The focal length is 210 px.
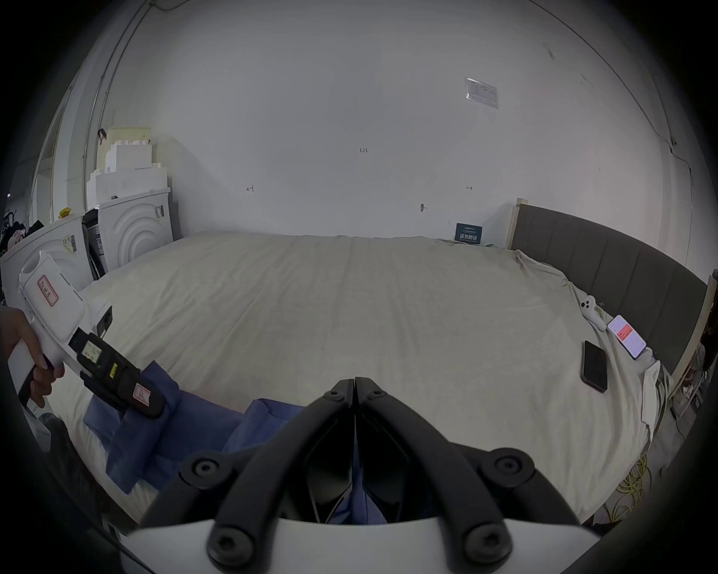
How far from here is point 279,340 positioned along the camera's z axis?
1.081 ft

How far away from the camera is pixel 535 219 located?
81.0 cm

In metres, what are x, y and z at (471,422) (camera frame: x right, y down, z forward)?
(0.142, 0.172, 0.212)

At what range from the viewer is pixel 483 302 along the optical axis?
18.66 inches

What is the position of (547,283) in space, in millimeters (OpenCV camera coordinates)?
(696, -17, 585)

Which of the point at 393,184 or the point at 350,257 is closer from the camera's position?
the point at 350,257

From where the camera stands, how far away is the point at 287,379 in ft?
0.87

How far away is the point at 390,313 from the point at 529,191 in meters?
1.33

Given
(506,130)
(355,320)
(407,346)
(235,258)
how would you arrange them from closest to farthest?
(407,346), (355,320), (235,258), (506,130)

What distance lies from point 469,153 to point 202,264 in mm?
1359

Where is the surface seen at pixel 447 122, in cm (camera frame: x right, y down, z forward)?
(47.4, -89.0, 85.8)

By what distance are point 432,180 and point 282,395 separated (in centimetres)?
115.7

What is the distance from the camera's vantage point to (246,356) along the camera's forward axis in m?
0.29

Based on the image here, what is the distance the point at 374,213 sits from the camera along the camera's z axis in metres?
1.09

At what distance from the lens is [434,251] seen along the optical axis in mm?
852

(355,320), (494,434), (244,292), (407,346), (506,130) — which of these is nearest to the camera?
(494,434)

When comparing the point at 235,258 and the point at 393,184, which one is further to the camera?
the point at 393,184

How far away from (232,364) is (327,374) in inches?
5.74

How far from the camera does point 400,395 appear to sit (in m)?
0.26

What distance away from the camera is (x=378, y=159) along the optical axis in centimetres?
96.9

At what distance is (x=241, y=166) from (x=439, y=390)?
1.35 metres

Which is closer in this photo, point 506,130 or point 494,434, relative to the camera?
point 494,434

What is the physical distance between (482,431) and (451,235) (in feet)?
3.67
